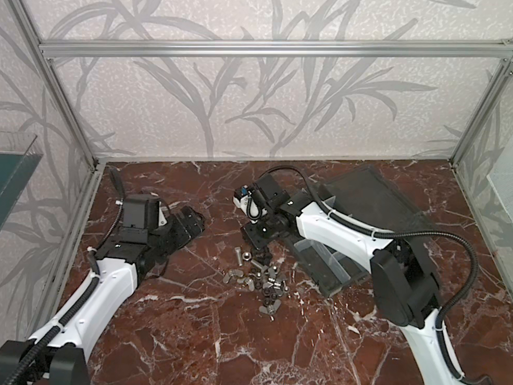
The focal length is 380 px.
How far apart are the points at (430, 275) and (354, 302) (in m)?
0.364
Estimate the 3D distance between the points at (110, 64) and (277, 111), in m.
0.476
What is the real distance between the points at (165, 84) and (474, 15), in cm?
80.6
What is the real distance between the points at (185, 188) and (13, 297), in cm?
51.5
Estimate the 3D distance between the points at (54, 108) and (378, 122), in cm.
94.9
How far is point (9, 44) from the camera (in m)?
0.881
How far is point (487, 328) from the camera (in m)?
0.898
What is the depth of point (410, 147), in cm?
126.2
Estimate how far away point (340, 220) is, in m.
0.660
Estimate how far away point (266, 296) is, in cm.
93.2
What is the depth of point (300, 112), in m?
1.153
